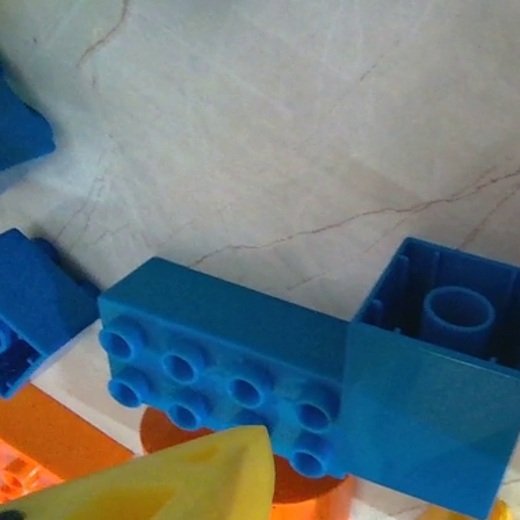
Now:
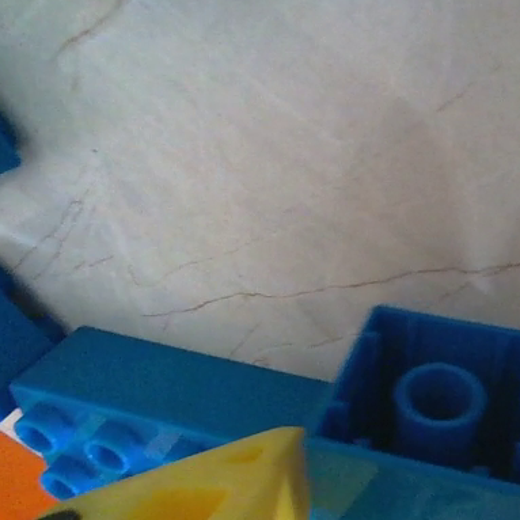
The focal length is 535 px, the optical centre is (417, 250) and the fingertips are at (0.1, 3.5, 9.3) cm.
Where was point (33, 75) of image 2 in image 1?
[63, 79]
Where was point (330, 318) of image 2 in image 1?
[300, 261]
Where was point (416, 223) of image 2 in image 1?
[356, 173]
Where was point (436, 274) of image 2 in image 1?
[377, 215]
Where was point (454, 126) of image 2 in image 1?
[373, 91]
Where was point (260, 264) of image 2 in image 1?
[242, 219]
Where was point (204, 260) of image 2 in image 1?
[199, 219]
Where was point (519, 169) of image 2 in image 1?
[426, 121]
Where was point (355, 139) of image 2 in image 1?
[302, 108]
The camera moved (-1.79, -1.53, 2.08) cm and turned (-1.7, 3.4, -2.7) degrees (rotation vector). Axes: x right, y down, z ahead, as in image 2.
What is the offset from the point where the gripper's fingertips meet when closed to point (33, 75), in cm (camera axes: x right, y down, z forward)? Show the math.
Match in image 1: (63, 79)
Lens distortion: small
Corrected for the turn = (63, 79) rotated by (1.7, -3.4, 2.7) degrees = (21, 35)
Disparity in y = 35 - 75 = -40 px
Pixels from centre = 35 - 250 = -215 px
Depth = (focal length × move down - pixels from centre × move ahead) / disparity = (535 × (-1.53) - (-215) × 2.08) / (-40) = (-818.55 - (-447.2)) / (-40) = -371.35 / (-40) = 9.3 cm
Right of the camera = (x - centre x) × depth / focal length = (33 - 417) × 9.3 / 535 = -6.7 cm
Down from the camera = (y - centre y) × depth / focal length = (75 - 250) × 9.3 / 535 = -3.0 cm
From the fingertips = (right, down, depth) - fingertips = (-6.7, -3.0, 9.3) - (0.1, 3.5, 9.3) = (-6.8, -6.5, 0.0) cm
Would the fingertips close on that exact spot? no
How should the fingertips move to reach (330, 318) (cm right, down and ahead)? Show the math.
Match in image 1: (300, 261)
Lens distortion: small
Corrected for the turn = (300, 261) rotated by (1.7, -3.4, 2.7) degrees = (266, 239)
Disparity in y = 239 - 318 = -79 px
Pixels from centre = 239 - 250 = -11 px
Depth = (focal length × move down - pixels from centre × move ahead) / disparity = (535 × (-1.53) - (-11) × 2.08) / (-79) = (-818.55 - (-22.88)) / (-79) = -795.67 / (-79) = 10.1 cm
Right of the camera = (x - centre x) × depth / focal length = (330 - 417) × 10.1 / 535 = -1.6 cm
Down from the camera = (y - centre y) × depth / focal length = (318 - 250) × 10.1 / 535 = 1.3 cm
From the fingertips = (right, down, depth) - fingertips = (-1.6, 1.3, 10.1) - (0.1, 3.5, 9.3) = (-1.7, -2.2, 0.8) cm
Would the fingertips close on that exact spot? no
